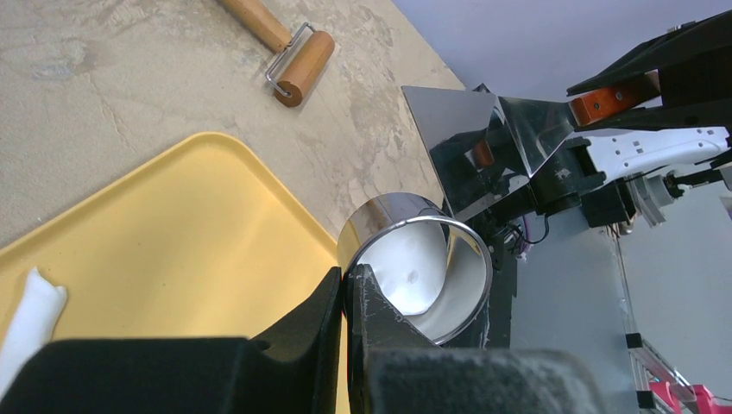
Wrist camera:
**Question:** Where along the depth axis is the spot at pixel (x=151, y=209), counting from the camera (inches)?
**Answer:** 10 in

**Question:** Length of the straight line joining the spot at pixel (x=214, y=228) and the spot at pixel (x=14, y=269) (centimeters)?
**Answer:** 11 cm

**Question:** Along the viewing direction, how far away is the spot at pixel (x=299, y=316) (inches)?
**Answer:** 4 in

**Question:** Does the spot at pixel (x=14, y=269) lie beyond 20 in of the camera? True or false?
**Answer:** False

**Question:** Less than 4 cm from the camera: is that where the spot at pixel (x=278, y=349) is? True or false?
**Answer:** False

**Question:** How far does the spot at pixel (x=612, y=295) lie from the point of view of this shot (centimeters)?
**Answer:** 78 cm

